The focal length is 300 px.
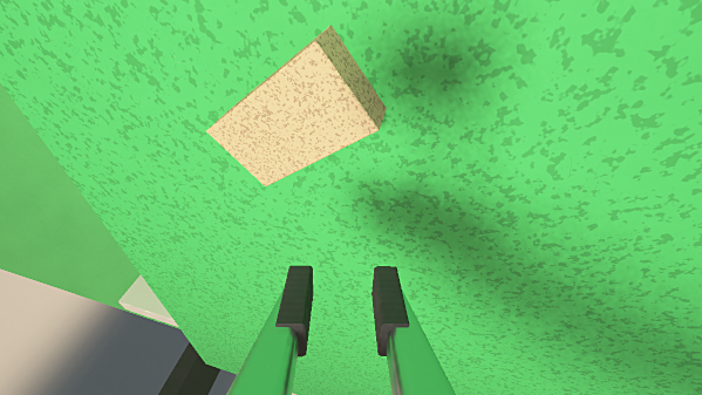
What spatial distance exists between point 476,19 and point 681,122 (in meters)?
0.129

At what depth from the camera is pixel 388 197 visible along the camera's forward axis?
10.27 inches

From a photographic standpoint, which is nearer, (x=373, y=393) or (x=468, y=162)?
(x=468, y=162)

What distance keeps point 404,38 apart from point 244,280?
0.420m

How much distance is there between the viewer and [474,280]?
0.316 metres

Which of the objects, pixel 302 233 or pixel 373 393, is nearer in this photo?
pixel 302 233

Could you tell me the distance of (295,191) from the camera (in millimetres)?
287

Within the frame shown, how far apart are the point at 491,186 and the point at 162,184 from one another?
1.101 feet

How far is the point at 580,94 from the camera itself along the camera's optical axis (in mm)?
166

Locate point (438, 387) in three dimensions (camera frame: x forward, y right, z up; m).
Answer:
(0.077, 0.023, -0.050)

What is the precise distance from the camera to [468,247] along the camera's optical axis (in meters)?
0.281

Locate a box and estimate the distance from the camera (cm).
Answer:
[301,111], 18.6 cm

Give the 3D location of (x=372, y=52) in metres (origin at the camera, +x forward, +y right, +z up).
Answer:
(0.179, 0.013, 0.087)

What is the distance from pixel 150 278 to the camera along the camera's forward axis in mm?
570

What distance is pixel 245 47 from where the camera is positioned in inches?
7.77

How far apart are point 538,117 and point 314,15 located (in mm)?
147

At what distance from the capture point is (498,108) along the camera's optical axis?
0.183 meters

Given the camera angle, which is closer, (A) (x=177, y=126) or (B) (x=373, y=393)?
(A) (x=177, y=126)
